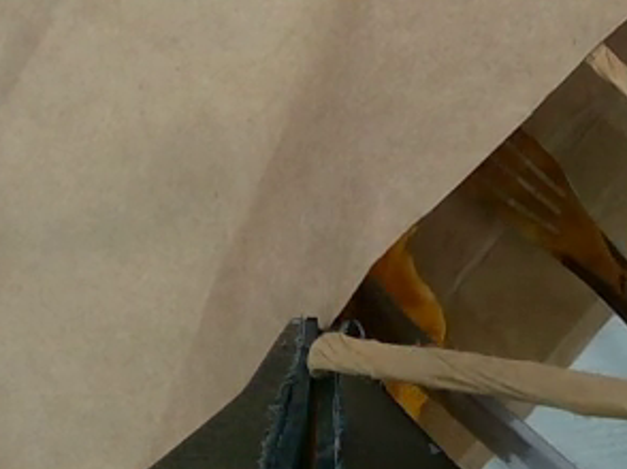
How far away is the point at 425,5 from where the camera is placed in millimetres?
196

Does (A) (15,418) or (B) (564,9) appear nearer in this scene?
(B) (564,9)

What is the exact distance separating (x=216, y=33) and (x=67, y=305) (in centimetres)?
8.4

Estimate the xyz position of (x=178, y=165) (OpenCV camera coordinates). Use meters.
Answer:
(-0.036, -0.019, 0.228)

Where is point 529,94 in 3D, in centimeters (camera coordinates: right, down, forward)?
(4.5, -2.9, 17.0)

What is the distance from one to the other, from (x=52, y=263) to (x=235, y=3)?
0.287 feet

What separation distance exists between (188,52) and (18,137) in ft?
0.185

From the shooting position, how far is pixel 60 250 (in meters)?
0.233

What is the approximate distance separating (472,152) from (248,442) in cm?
9.3

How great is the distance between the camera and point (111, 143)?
0.776 ft

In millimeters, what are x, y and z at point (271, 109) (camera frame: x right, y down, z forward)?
(-11, -33, 218)

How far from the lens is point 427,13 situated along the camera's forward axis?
0.637 ft

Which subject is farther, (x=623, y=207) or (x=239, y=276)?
(x=623, y=207)

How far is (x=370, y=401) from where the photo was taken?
0.102 metres

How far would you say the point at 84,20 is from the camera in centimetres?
25.0

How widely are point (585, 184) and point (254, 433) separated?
219 mm

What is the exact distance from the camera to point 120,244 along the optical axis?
228mm

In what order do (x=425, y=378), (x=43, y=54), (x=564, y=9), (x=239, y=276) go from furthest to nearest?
1. (x=43, y=54)
2. (x=239, y=276)
3. (x=564, y=9)
4. (x=425, y=378)

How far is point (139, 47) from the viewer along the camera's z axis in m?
0.241

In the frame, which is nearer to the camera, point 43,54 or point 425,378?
point 425,378

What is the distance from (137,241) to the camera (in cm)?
22.7

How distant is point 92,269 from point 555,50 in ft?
0.436

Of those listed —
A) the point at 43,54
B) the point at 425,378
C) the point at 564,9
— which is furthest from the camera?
the point at 43,54
